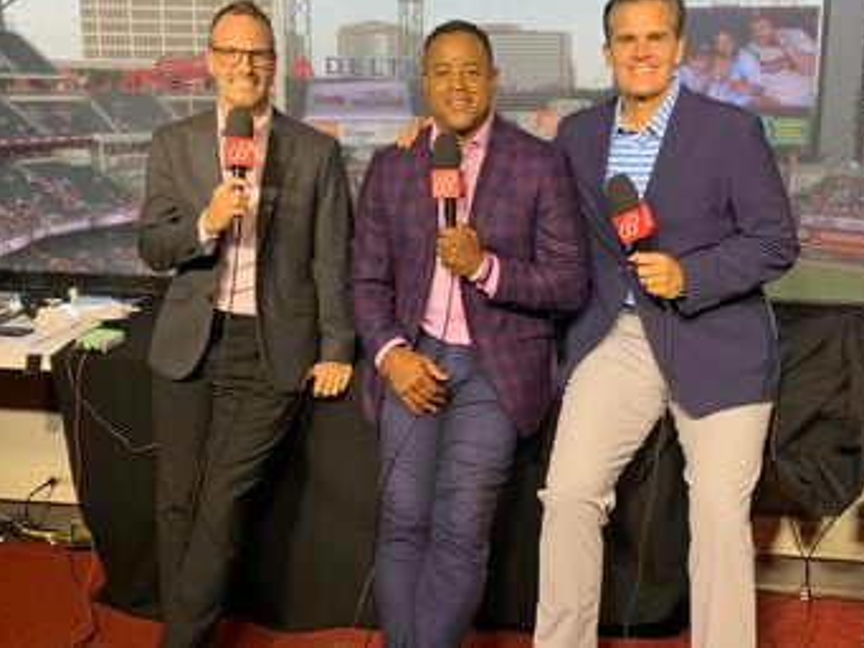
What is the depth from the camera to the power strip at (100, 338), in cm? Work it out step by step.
Edge pixels: (80, 337), (122, 341)
Real size across the view ≈ 12.0 cm
Size in pixels = sqrt((122 - 80)^2 + (341 - 337)^2) = 42 px
Focal length ≈ 940 px
Distance from the camera = focal length * real size / size in pixels = 940 * 12.0 / 42 = 268.6 cm
